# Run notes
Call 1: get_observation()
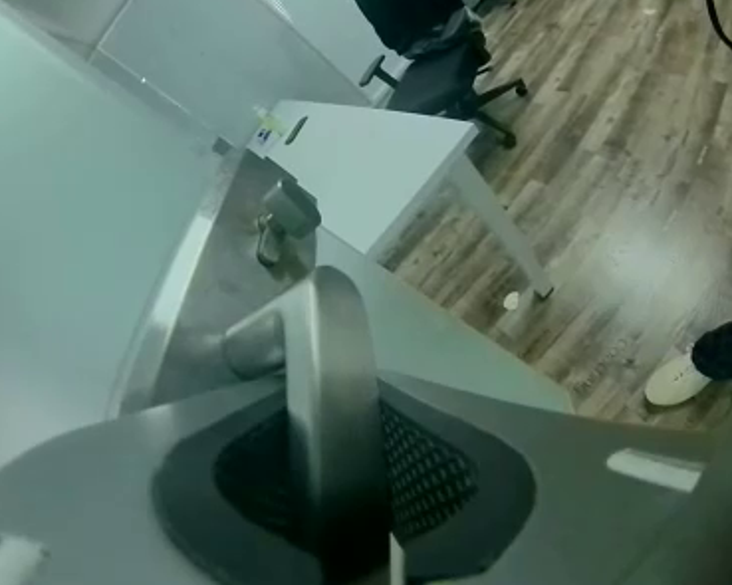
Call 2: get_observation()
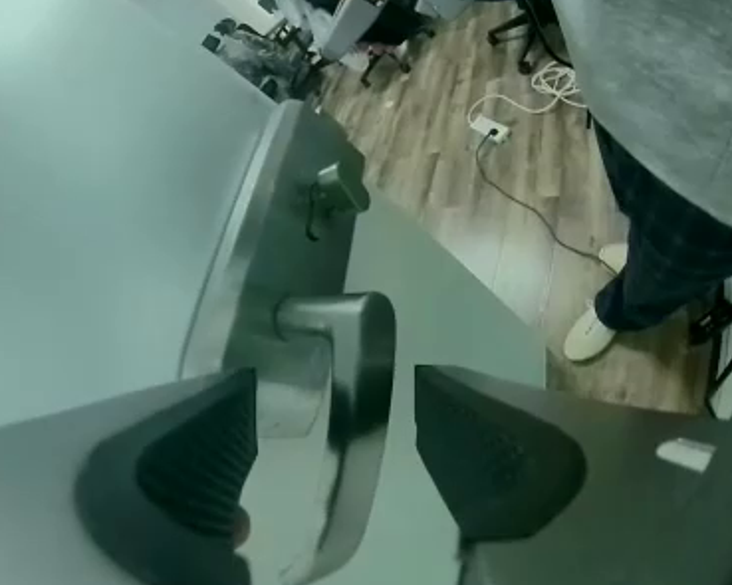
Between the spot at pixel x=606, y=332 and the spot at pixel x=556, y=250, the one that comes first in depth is the spot at pixel x=606, y=332.
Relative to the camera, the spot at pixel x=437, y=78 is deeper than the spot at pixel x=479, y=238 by 0.33 meters.
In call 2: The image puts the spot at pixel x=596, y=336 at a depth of 0.75 meters.
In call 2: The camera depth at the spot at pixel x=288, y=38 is 1.99 meters.
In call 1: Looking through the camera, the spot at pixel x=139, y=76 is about 1.51 meters away.
